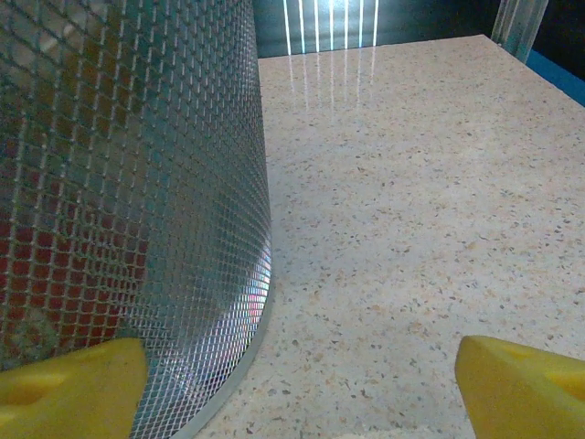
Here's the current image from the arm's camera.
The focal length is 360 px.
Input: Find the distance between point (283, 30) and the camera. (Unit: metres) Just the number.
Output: 0.44
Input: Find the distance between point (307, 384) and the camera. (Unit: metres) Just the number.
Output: 0.16
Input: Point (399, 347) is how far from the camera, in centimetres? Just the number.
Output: 17
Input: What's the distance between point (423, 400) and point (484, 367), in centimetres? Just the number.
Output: 9
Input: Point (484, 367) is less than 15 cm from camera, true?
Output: Yes
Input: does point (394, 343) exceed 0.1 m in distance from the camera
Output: Yes
